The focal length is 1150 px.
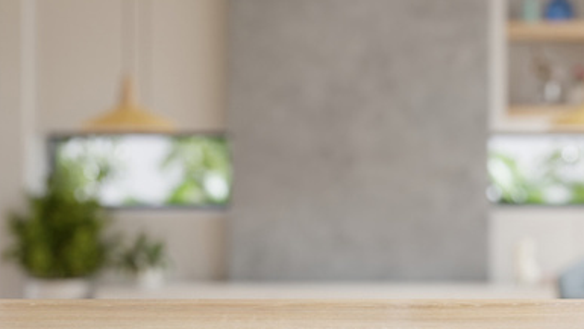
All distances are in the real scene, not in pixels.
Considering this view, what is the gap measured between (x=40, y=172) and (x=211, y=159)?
3.73 feet

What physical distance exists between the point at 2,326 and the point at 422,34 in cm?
646

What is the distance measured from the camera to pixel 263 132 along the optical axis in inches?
293

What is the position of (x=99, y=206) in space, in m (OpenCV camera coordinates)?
(-1.24, 0.27, 7.51)

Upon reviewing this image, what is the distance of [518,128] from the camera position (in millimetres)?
7486

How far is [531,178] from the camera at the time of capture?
7.75m

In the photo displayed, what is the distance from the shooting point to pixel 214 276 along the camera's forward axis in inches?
300

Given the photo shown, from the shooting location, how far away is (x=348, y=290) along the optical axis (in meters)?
7.19

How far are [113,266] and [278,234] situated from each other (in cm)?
109

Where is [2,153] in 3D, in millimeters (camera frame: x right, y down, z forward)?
(-1876, -69, 7576)

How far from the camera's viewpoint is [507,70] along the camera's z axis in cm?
785

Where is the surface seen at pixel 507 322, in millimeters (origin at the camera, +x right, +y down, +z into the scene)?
(204, 149, 1078)

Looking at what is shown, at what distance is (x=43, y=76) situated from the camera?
765 centimetres

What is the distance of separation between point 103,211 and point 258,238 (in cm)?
105

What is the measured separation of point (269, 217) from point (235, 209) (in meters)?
0.22

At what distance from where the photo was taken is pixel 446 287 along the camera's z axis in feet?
23.5

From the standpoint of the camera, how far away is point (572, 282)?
624 centimetres

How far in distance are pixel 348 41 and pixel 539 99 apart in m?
1.43
